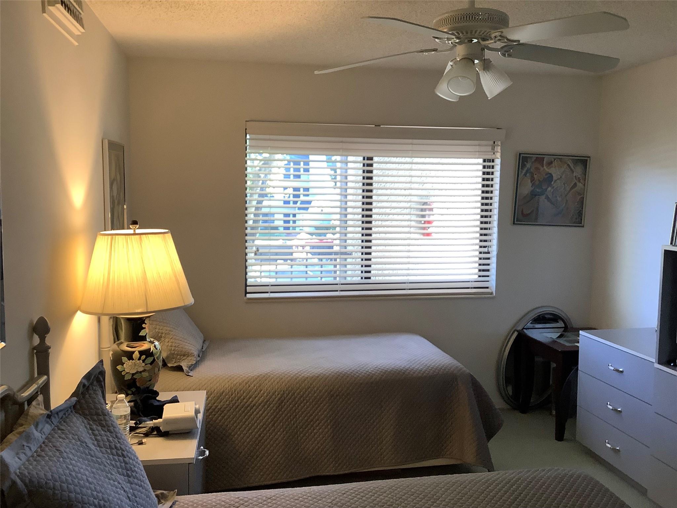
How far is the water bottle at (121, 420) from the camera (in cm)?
215.0
